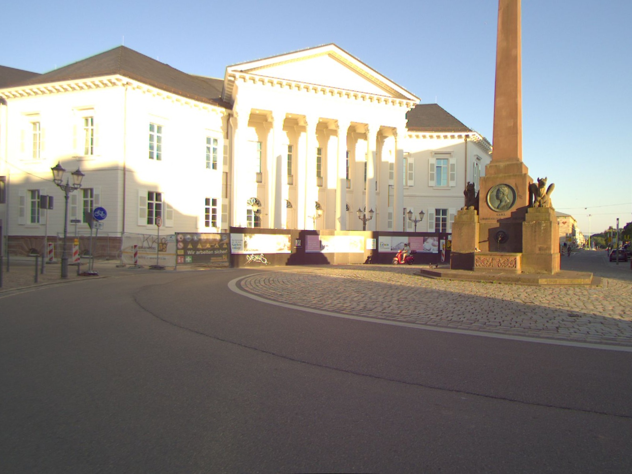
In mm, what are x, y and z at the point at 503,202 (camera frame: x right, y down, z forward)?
(7288, -1299, 14714)

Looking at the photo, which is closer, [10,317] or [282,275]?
[10,317]

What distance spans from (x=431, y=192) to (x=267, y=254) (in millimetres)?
22280

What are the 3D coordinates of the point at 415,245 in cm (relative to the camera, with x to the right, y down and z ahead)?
(820, 68, 3160)

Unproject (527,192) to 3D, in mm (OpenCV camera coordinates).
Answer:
(8423, -1699, 15068)

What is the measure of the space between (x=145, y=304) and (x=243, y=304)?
215cm

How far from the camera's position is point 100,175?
3033cm

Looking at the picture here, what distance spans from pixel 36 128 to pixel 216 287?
30.5m

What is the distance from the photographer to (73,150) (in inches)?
1223

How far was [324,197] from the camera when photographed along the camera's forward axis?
127 ft

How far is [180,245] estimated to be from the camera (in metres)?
22.9

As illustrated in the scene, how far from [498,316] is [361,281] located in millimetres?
6133

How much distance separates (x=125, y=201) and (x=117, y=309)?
24.9m

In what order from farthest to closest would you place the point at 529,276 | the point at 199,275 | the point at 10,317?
the point at 199,275 > the point at 529,276 > the point at 10,317

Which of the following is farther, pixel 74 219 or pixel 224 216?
pixel 224 216

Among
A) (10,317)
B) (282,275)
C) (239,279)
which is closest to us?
(10,317)

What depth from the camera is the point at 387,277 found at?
13.9 meters

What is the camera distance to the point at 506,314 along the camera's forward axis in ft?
23.4

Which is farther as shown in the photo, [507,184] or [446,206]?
[446,206]

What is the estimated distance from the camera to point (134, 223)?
30959 millimetres

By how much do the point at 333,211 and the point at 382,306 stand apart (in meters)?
31.1

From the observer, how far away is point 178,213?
111 ft

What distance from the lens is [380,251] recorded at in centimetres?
3136
